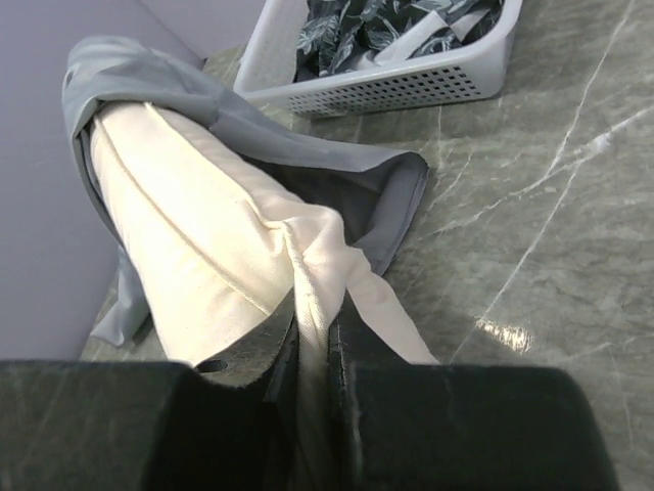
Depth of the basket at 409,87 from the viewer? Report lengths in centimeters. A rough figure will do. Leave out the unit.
40
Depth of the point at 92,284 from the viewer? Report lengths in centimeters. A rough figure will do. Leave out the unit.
76
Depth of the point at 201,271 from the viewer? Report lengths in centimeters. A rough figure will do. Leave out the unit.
16
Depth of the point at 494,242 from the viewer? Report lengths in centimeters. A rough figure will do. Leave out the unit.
36
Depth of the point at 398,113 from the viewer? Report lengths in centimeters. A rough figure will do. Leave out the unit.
48
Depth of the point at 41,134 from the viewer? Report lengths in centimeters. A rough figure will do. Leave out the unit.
68
